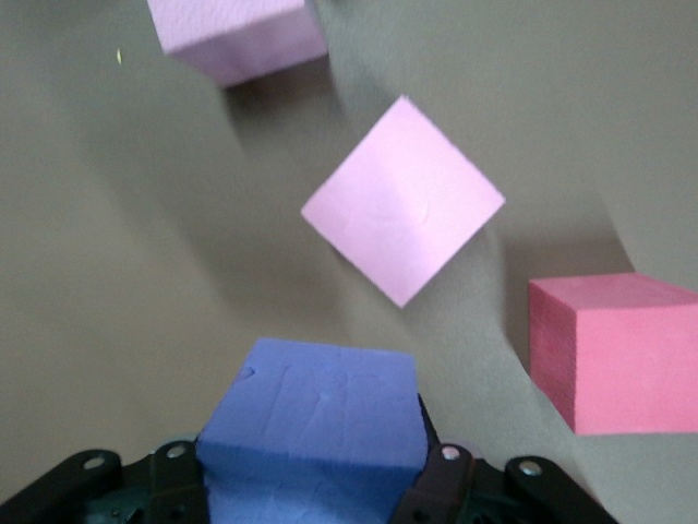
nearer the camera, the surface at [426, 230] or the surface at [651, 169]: The surface at [426, 230].
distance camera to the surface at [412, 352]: 24.9 centimeters.
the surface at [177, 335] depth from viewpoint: 25.6 centimeters.
